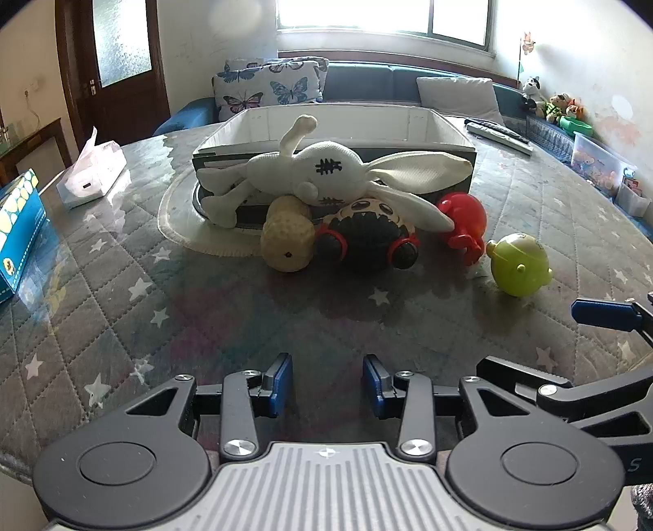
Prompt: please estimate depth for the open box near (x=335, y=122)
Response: approximately 15.6 inches

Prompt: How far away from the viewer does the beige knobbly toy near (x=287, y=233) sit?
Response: approximately 7.9 inches

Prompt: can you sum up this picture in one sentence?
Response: a black and grey gripper faces a round table with a quilted star-print cover, where a white plush rabbit and several small toys sit by a shallow white box, with a blue sofa and a window behind.

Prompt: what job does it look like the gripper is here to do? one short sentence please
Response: it looks like it's picking up or sorting toys around a shallow box.

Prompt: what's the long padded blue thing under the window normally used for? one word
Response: sitting

